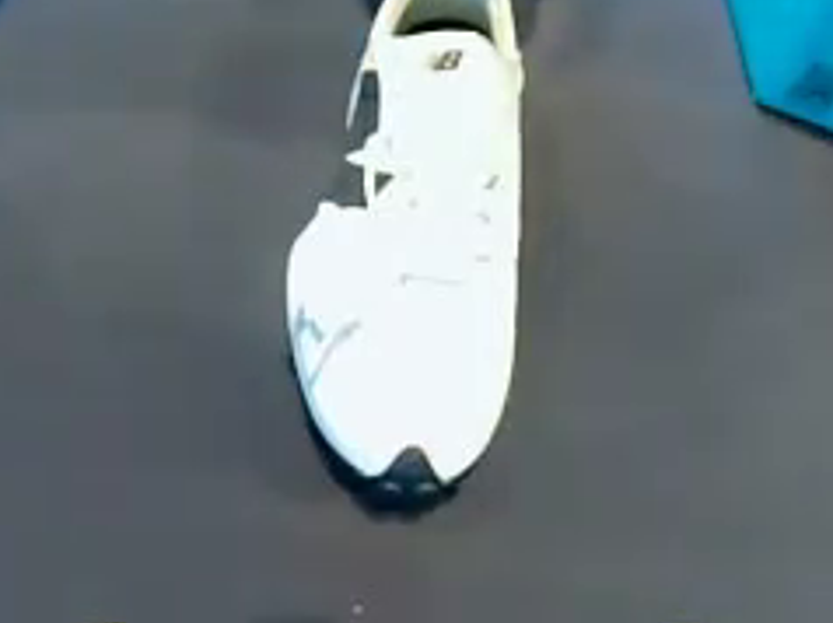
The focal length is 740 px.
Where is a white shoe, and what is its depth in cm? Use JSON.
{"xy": [407, 260], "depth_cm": 30.3}
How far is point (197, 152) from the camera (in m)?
0.402
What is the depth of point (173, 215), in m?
0.385
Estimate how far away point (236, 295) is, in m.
0.370
